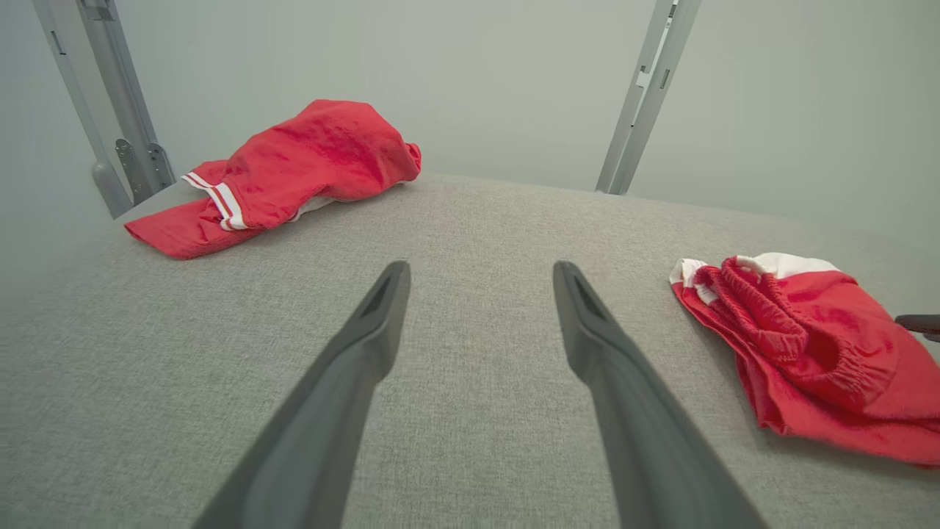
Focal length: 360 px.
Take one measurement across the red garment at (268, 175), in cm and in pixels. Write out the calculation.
Physical span ≈ 24.1 cm
Opposite edges: (125, 226), (395, 130)
Span in the image = sqrt((395 - 125)^2 + (226 - 130)^2) = 287 px
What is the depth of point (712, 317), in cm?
25.3
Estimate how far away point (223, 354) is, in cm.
20.9
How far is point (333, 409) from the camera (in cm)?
6.5
